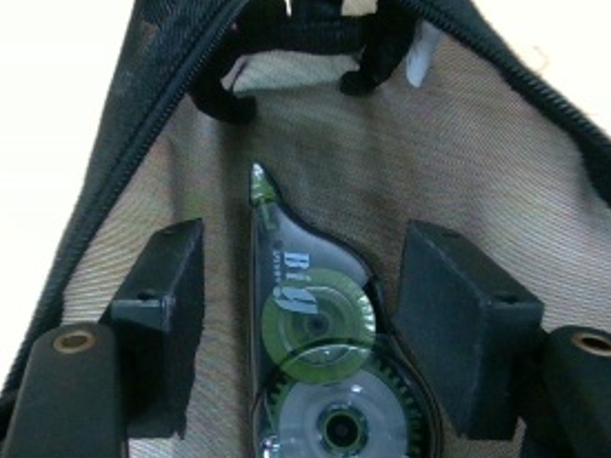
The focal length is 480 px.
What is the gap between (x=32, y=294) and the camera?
15.0 cm

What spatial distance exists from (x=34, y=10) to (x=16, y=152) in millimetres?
59

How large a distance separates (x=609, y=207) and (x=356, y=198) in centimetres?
7.4

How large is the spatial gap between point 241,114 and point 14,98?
87mm

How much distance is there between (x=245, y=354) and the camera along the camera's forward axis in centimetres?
14.3

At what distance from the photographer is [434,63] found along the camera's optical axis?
0.546 ft

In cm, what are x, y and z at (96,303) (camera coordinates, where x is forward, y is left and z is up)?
(14.5, 6.5, -2.3)

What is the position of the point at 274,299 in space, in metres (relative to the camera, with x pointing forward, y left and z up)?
(0.116, 0.008, -0.017)

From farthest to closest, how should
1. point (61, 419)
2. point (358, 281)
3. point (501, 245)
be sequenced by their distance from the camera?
point (501, 245) → point (358, 281) → point (61, 419)

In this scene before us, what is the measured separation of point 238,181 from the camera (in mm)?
158

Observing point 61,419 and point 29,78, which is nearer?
point 61,419

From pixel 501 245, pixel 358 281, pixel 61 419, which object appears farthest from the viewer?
pixel 501 245

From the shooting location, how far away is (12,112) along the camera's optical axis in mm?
167

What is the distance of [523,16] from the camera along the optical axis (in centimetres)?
17.0

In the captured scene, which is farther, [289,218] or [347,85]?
[347,85]

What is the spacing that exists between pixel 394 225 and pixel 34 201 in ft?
0.397

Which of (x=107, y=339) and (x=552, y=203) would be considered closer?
(x=107, y=339)

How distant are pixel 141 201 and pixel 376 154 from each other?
0.258 feet

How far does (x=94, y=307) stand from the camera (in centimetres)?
14.4

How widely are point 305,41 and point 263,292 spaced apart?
60 mm

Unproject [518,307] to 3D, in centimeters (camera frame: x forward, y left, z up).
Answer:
(7.2, -3.0, -1.1)

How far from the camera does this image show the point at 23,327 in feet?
0.482

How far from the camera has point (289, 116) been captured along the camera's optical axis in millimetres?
163
